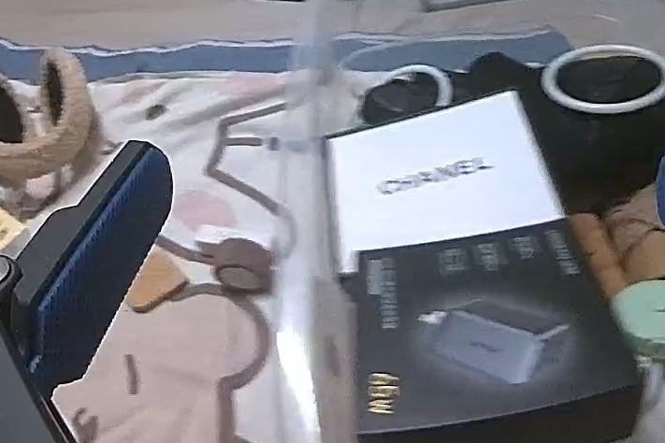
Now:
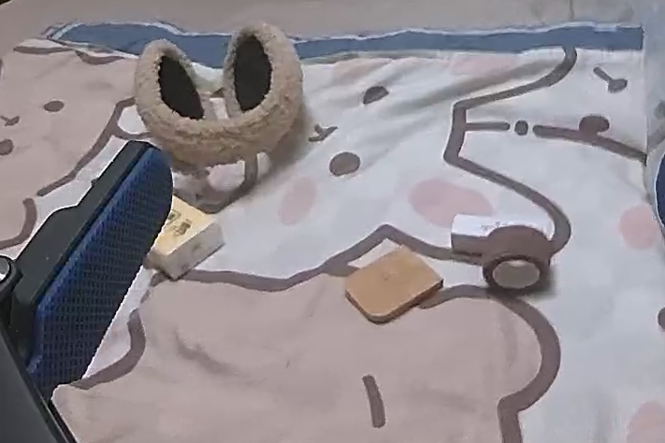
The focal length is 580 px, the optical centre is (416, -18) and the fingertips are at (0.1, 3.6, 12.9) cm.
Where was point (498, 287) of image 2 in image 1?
[230, 287]
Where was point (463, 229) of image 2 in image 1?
[206, 237]
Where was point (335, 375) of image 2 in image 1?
[107, 352]
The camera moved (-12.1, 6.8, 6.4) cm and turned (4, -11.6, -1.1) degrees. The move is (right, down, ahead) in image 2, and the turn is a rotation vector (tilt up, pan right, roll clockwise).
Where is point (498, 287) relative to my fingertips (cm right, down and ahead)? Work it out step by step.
Same point in image 1: (230, 287)
Lens distortion: too large to triangulate
Estimated depth ≈ 32.8 cm
Right of the camera ≈ 5.2 cm
Down from the camera ≈ 19.3 cm
Offset = (right, down, depth) - fingertips = (5.2, 19.3, 32.8) - (0.1, 3.6, 12.9) = (5.1, 15.7, 19.9) cm
Between the fingers? no
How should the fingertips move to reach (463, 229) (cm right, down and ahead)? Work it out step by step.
Same point in image 1: (206, 237)
Lens distortion: too large to triangulate
Estimated depth ≈ 35.8 cm
Right of the camera ≈ 3.1 cm
Down from the camera ≈ 16.3 cm
Offset = (right, down, depth) - fingertips = (3.1, 16.3, 35.8) - (0.1, 3.6, 12.9) = (3.0, 12.7, 22.9) cm
Between the fingers? no
